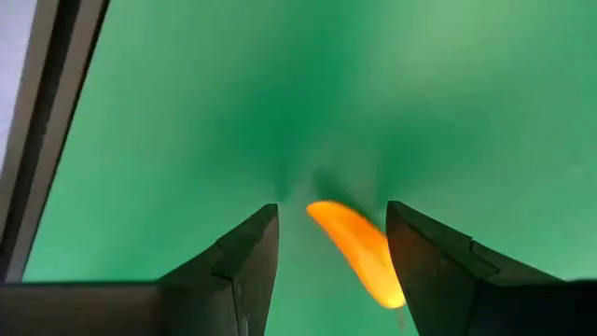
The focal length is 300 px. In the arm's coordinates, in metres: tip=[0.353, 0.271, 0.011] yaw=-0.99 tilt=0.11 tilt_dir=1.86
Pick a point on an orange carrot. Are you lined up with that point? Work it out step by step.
Orange carrot: at (359, 252)
Where the gripper would land: (326, 215)
Error right in the image ≈ 0.013 m
Error up in the image ≈ -0.012 m
Image right, in the arm's axes = (cos(yaw), sin(yaw)) = (cos(-0.99), sin(-0.99)) = (0.549, -0.836)
Image up, in the arm's axes = (-sin(yaw), cos(yaw)) = (0.836, 0.549)
Move = error right · image right + error up · image up = 0.013 · (0.549, -0.836) + (-0.012) · (0.836, 0.549) = (-0.003, -0.017) m
Target = tip + move = (0.353, 0.271) + (-0.003, -0.017) = (0.350, 0.254) m
Length of the move = √((-0.003)² + (-0.017)²) = 0.017 m
Lined up (within 0.02 m)? 0.017 < 0.02, so yes
